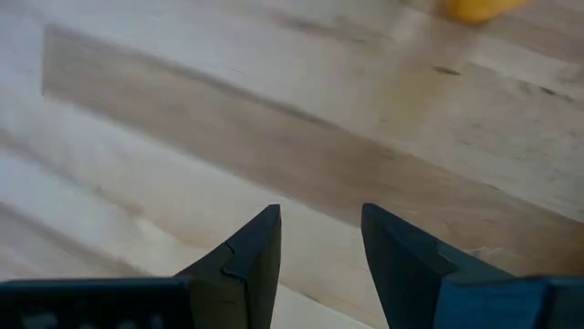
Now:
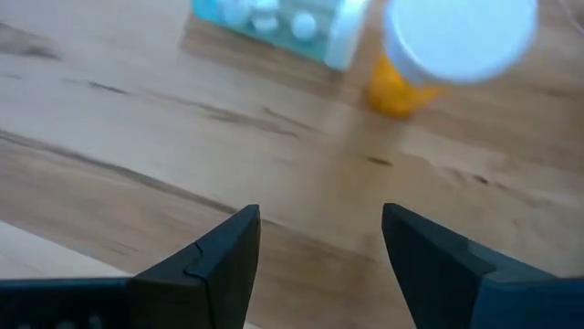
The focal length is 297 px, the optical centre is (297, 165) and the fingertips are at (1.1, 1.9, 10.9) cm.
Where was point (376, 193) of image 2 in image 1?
[438, 103]
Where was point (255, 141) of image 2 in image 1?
[326, 50]
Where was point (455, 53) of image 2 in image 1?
out of view
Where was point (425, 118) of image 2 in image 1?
[501, 26]
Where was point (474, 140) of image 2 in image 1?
[548, 50]
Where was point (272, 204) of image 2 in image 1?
[336, 110]
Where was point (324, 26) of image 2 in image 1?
out of view
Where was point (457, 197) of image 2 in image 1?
[518, 109]
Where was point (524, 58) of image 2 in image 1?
out of view
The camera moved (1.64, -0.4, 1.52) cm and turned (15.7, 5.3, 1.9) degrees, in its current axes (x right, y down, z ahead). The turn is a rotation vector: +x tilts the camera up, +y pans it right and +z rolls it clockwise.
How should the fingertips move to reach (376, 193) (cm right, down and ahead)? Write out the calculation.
In image 1: (438, 103)
Lens distortion: small
With the camera's turn undone = (438, 103) rotated by (-15.7, -5.3, -1.9) degrees = (402, 182)
Shift in x = 402 - 376 = 26 px
Pixels from centre = 402 - 297 = 105 px
Depth = (focal length · move right - pixels from centre · move ahead) / shift = (297 · 1.64 - 105 · 1.52) / 26 = (487.08 - 159.6) / 26 = 327.48 / 26 = 12.6 cm
Right of the camera = (x - centre x) · depth / focal length = (376 - 297) · 12.6 / 297 = 3.4 cm
Down from the camera = (y - centre y) · depth / focal length = (193 - 165) · 12.6 / 297 = 1.2 cm
Offset = (right, down, depth) - fingertips = (3.4, 1.2, 12.6) - (1.1, 1.9, 10.9) = (2.3, -0.7, 1.7) cm
Is that point where the fingertips would close? no
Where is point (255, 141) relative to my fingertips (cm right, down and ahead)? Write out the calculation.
In image 1: (326, 50)
Lens distortion: small
With the camera's turn undone = (326, 50) rotated by (-15.7, -5.3, -1.9) degrees = (295, 137)
Shift in x = 295 - 255 = 40 px
Pixels from centre = 295 - 297 = -2 px
Depth = (focal length · move right - pixels from centre · move ahead) / shift = (297 · 1.64 - (-2) · 1.52) / 40 = (487.08 - (-3.04)) / 40 = 490.12 / 40 = 12.3 cm
Right of the camera = (x - centre x) · depth / focal length = (255 - 297) · 12.3 / 297 = -1.7 cm
Down from the camera = (y - centre y) · depth / focal length = (141 - 165) · 12.3 / 297 = -1.0 cm
Offset = (right, down, depth) - fingertips = (-1.7, -1.0, 12.3) - (1.1, 1.9, 10.9) = (-2.8, -2.9, 1.4) cm
Is that point where the fingertips would close? no
